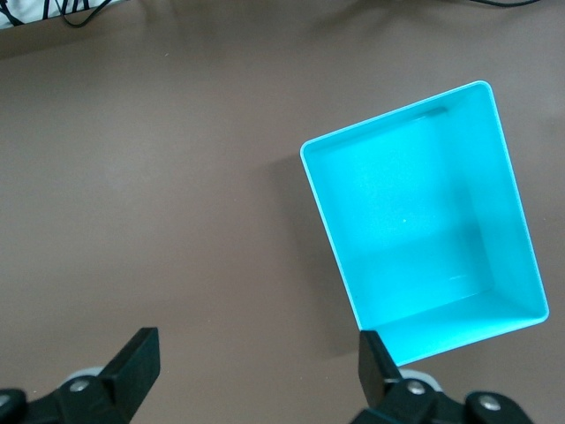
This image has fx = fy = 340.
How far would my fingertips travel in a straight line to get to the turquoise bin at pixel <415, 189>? approx. 42.6 centimeters
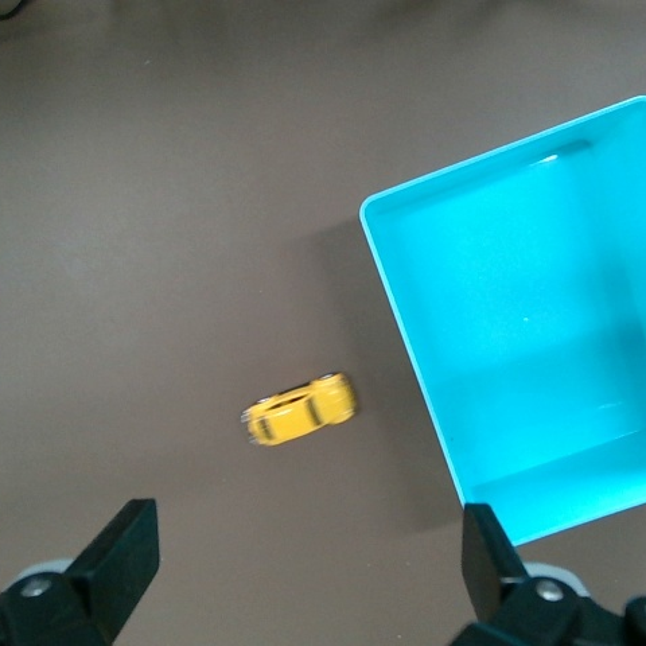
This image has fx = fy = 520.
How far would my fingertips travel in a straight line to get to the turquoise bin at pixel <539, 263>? approx. 41.4 centimeters
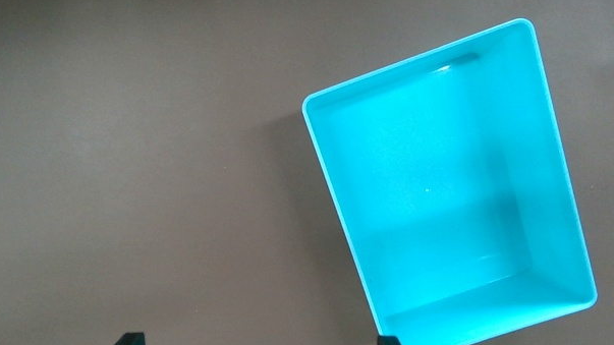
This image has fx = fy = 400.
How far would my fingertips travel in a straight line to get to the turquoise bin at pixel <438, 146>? approx. 41.5 centimeters
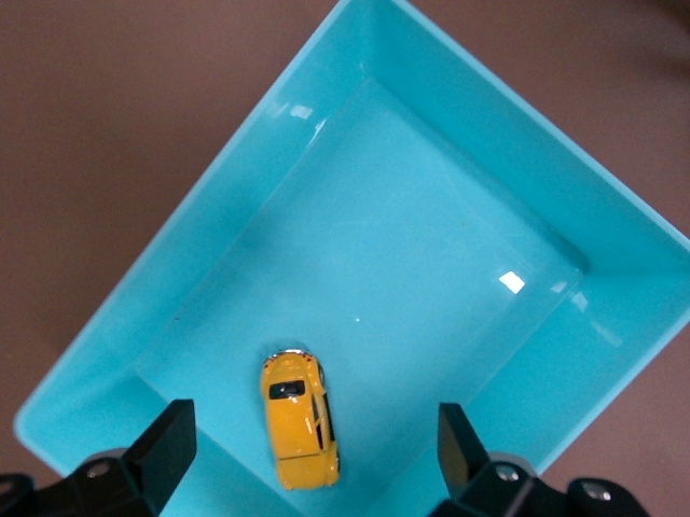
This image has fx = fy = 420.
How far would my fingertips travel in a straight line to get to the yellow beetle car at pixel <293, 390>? approx. 14.3 centimeters
